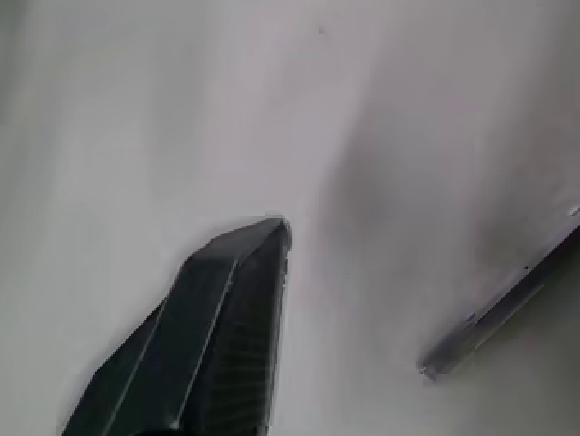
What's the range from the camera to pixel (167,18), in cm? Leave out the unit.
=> 16.5
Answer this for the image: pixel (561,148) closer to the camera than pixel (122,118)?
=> Yes
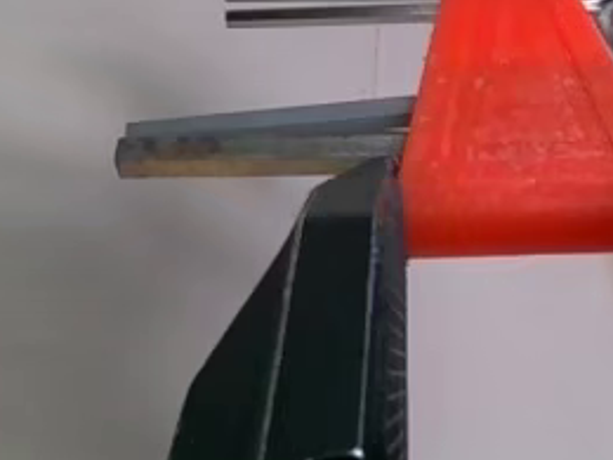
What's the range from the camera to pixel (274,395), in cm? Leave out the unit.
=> 6.6
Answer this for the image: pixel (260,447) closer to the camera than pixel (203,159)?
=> Yes
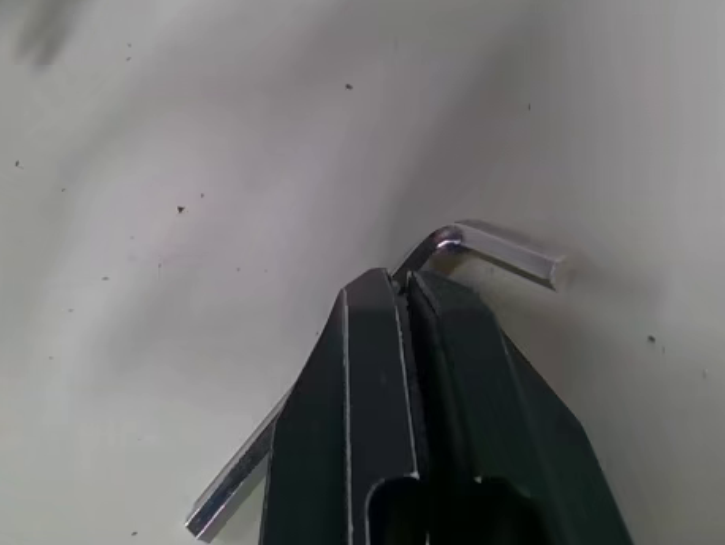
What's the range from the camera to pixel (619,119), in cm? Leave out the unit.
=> 9.8
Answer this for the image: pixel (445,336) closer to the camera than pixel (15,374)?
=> Yes
